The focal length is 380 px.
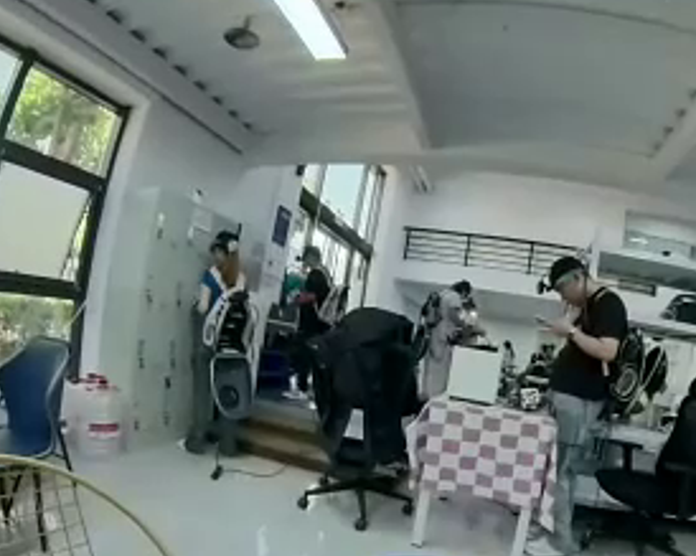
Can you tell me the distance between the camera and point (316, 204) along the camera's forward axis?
5.521m

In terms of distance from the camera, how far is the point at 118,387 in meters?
2.468

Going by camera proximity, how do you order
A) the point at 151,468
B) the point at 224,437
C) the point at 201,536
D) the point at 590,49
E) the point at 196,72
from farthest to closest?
the point at 196,72 → the point at 224,437 → the point at 151,468 → the point at 590,49 → the point at 201,536

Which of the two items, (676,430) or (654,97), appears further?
(654,97)

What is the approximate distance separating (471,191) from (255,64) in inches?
153.20

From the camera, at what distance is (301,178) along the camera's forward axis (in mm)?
4963

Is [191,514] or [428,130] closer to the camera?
[191,514]

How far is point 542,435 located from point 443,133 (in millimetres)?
2570

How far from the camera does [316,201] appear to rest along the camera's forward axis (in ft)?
18.164

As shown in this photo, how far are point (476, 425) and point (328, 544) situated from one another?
2.934ft

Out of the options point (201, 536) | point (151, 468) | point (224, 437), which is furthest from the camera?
point (224, 437)

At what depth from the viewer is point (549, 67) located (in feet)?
6.975

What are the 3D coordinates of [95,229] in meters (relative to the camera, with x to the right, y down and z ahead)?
(-1.952, -0.441, 2.895)

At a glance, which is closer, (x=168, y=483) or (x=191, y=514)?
(x=191, y=514)

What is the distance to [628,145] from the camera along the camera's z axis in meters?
2.507

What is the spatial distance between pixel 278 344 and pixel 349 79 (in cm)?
269.7

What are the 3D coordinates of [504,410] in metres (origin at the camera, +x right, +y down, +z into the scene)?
(0.686, 0.572, 1.525)

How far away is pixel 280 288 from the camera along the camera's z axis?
4.674 meters

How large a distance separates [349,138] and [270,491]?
290.9cm

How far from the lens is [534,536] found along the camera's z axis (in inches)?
59.11

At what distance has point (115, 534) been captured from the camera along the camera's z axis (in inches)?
54.48

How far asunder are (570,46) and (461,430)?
220.9 cm

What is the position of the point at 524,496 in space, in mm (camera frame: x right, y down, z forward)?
(755, 937, 1361)
